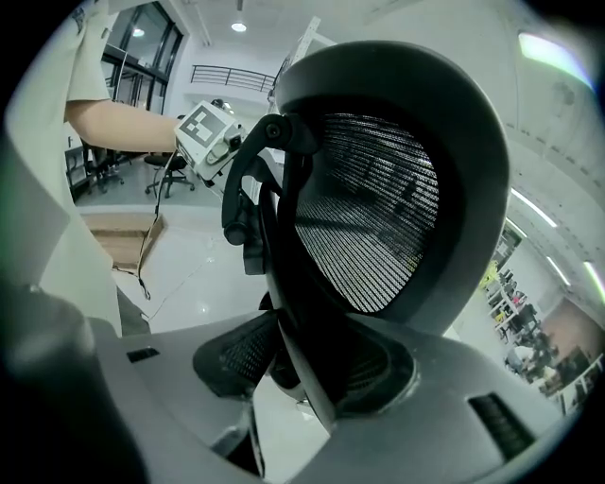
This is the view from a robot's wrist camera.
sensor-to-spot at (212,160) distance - 20.0 cm
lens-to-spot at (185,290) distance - 93.8 cm
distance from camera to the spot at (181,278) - 99.5 cm
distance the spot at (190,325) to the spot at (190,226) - 109.9 cm
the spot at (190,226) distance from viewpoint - 138.7 cm
